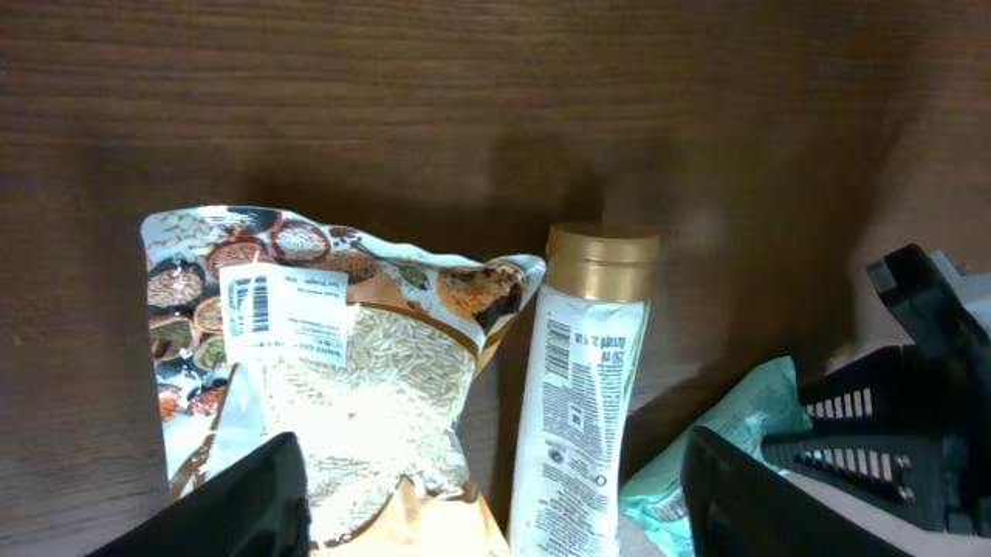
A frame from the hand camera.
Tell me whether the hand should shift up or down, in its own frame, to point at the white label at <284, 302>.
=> down
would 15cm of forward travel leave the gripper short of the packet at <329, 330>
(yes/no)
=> No
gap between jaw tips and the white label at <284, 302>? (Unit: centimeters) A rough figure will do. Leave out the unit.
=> 13
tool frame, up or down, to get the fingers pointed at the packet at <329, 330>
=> down
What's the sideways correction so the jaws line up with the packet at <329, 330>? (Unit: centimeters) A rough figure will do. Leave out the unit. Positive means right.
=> -7
